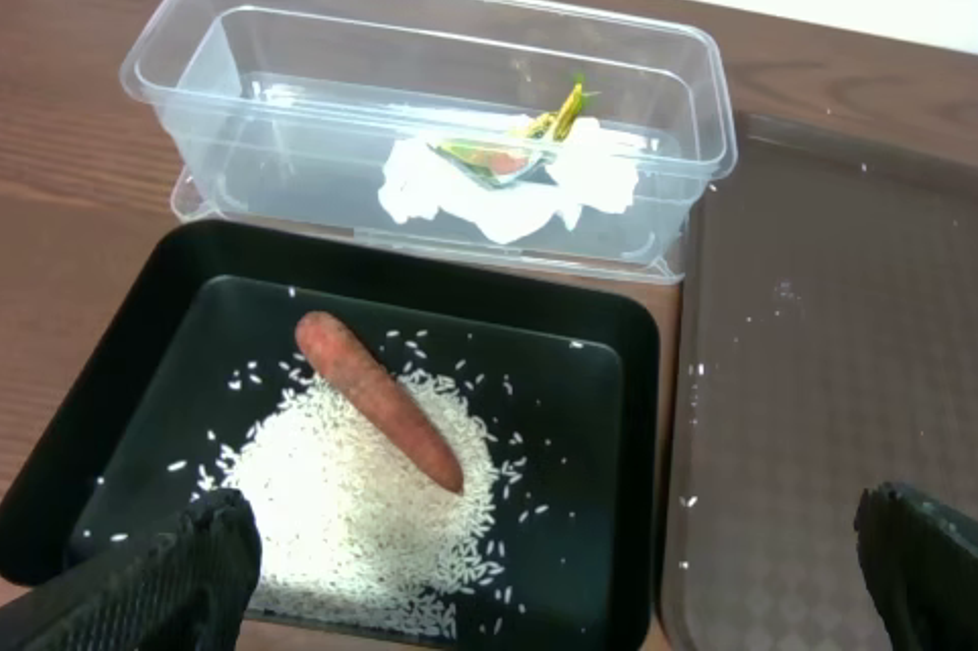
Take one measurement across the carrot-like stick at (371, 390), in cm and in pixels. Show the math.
True size ≈ 12.0 cm
Edge pixels: (300, 319), (463, 481)
Size in pixels = √((463 − 300)² + (481 − 319)²) = 230 px
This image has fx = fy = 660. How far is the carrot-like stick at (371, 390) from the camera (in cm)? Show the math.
Depth = focal length × true size / size in pixels = 660 × 12.0 / 230 = 34.4 cm
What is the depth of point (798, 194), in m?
0.496
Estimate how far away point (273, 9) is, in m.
0.413
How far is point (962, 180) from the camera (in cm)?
53.4
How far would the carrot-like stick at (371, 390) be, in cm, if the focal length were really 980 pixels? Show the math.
Depth = focal length × true size / size in pixels = 980 × 12.0 / 230 = 51.1 cm
